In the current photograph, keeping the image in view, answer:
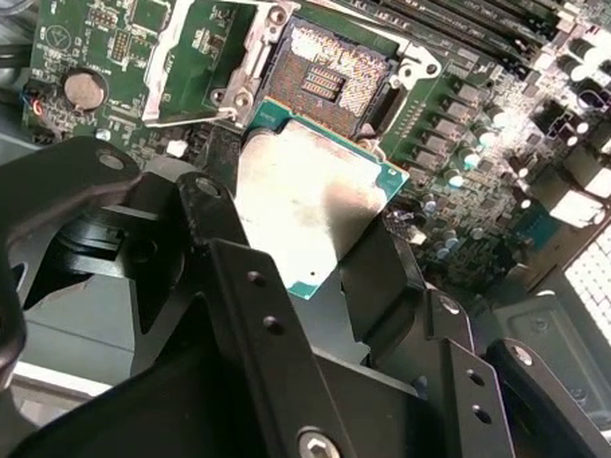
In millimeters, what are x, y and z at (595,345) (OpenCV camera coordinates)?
(143, 58, 272)

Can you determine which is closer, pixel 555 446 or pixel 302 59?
pixel 555 446

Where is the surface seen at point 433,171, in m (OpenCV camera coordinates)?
(0.072, -0.033, 0.309)

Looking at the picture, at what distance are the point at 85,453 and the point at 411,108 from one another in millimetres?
258

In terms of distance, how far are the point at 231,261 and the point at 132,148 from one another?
0.226m

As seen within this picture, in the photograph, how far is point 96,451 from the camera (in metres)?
0.058

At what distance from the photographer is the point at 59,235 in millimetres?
97

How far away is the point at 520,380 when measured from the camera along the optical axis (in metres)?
0.109

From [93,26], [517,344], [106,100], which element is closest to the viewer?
[517,344]

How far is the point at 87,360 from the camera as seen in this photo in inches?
10.37

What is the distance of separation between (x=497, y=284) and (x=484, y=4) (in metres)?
0.174

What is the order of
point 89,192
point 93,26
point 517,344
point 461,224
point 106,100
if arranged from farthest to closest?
point 461,224 → point 106,100 → point 93,26 → point 517,344 → point 89,192

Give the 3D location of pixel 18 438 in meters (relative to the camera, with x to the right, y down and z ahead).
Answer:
(-0.034, 0.025, 0.060)

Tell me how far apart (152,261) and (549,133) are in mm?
255

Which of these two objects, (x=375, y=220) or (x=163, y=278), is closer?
(x=163, y=278)

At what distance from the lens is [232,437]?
6.8 centimetres

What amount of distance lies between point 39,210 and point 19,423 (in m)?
0.035

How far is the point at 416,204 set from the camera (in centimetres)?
32.0

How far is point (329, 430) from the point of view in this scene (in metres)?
0.068

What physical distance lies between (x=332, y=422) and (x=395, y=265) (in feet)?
0.226

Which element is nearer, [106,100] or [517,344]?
[517,344]

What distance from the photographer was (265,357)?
73 mm

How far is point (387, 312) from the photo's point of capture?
0.129m
